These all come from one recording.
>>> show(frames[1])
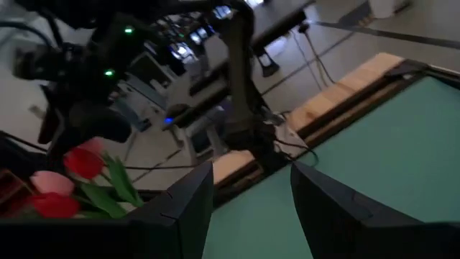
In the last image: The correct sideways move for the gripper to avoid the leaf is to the right.
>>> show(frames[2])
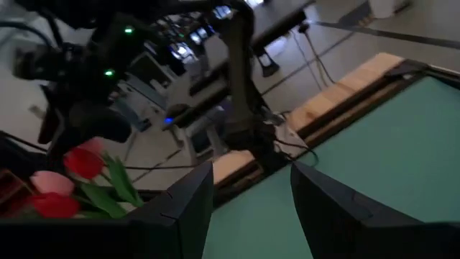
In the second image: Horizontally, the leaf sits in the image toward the left.
